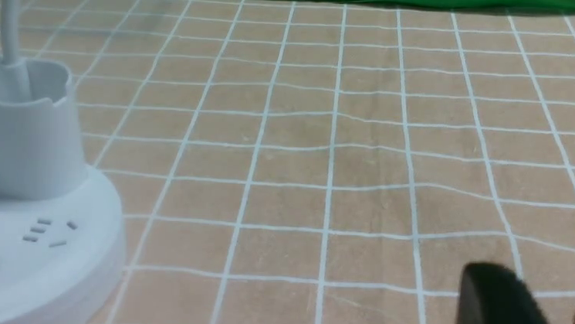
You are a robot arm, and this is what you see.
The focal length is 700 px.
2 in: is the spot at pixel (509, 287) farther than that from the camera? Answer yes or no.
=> yes
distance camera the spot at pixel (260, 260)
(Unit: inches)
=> 14.5 in from the camera.
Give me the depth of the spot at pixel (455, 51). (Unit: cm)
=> It's roughly 56.3 cm from the lens.
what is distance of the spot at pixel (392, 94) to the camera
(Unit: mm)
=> Estimated at 506 mm.
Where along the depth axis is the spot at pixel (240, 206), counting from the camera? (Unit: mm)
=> 402 mm, roughly.
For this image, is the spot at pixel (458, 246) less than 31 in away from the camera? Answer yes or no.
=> yes
